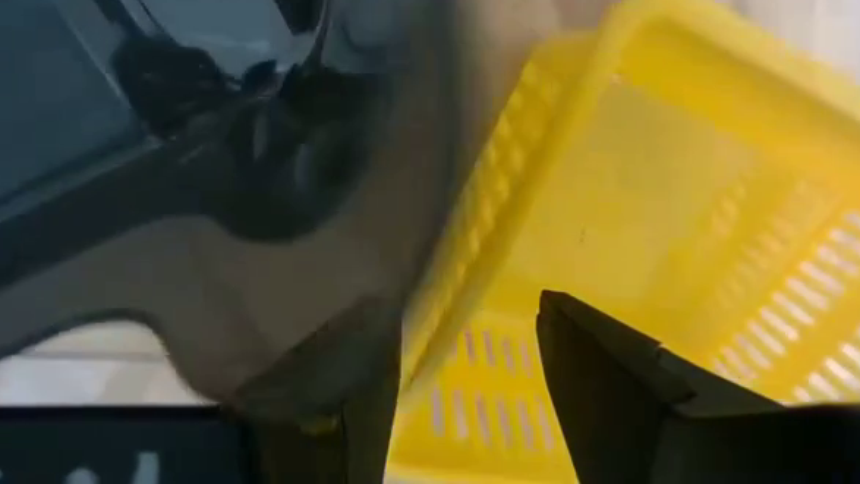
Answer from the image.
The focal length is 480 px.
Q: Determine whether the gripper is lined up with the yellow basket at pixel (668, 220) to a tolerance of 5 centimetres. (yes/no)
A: no
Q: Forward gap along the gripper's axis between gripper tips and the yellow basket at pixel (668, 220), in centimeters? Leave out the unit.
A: 5.2
